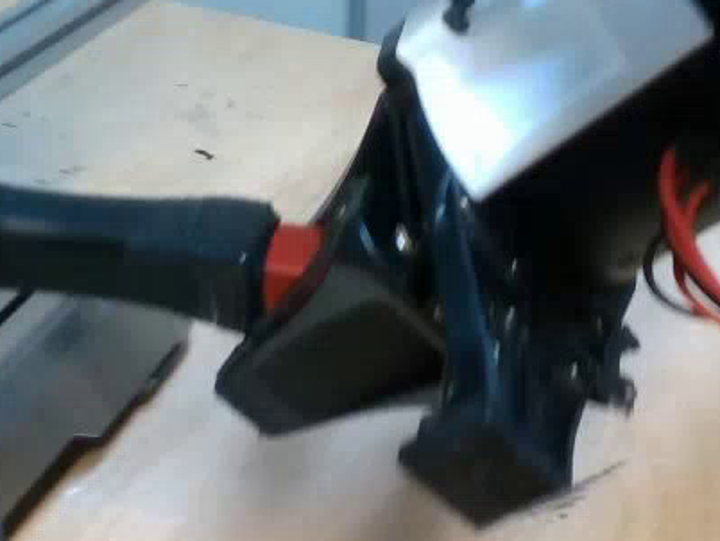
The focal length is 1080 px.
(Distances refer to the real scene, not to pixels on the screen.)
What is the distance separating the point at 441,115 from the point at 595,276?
47mm

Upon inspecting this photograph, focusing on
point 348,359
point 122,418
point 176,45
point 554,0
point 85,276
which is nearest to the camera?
point 554,0

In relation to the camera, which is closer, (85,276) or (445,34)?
(445,34)

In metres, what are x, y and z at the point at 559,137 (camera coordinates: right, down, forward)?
(0.035, -0.023, 0.189)

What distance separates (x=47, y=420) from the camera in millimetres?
360

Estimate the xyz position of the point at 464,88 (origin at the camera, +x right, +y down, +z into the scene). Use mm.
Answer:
(19, -33, 196)

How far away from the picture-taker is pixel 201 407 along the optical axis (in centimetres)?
42.3

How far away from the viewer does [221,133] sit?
59.0cm

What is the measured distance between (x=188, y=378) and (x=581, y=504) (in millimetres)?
159

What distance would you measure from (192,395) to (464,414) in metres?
0.28

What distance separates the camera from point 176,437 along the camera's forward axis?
41.0 cm

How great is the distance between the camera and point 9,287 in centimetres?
26.7

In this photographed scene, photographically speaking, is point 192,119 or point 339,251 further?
point 192,119

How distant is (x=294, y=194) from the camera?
54.5cm

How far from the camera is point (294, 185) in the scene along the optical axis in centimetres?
55.1

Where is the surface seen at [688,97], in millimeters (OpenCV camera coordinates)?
(59, -31, 198)

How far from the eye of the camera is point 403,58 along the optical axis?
0.20 m

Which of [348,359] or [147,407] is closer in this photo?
[348,359]

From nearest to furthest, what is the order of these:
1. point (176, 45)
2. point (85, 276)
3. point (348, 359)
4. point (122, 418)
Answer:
point (348, 359), point (85, 276), point (122, 418), point (176, 45)

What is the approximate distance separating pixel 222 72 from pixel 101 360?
305mm

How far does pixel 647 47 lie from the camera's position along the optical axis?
184 mm

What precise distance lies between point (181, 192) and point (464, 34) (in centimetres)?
36.2

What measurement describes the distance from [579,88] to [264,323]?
0.09 m
